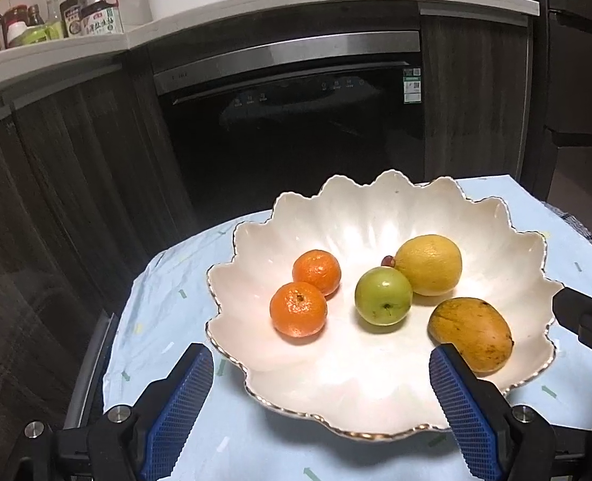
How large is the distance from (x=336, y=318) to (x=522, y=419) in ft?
0.733

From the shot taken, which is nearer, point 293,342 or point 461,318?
point 461,318

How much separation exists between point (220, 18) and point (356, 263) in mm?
547

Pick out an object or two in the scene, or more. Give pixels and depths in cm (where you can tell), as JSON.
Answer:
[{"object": "green apple", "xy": [383, 296], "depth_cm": 24.6}, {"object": "small reddish fruit", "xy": [388, 261]}, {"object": "white scalloped bowl", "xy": [529, 250], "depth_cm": 23.5}, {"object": "mango", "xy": [473, 334], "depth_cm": 20.1}, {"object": "lemon", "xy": [430, 264], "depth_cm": 25.5}]

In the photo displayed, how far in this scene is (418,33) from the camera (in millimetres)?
588

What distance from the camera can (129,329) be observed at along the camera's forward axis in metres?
0.307

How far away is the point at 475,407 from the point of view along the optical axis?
0.233 ft

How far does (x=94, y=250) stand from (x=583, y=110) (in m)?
1.128

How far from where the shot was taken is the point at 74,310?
357mm

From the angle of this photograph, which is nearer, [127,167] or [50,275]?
[50,275]

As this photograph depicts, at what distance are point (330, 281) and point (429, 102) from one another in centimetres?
60.7

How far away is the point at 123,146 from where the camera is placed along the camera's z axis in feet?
1.828

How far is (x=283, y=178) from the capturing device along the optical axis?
784mm

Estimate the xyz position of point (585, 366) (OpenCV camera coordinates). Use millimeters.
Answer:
(243, 104, 183)

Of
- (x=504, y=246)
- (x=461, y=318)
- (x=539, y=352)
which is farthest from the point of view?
(x=504, y=246)

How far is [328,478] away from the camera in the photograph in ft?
0.584

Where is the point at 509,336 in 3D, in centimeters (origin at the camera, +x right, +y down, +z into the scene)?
(15.0, 6.6, 19.1)

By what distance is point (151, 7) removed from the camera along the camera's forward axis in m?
0.708
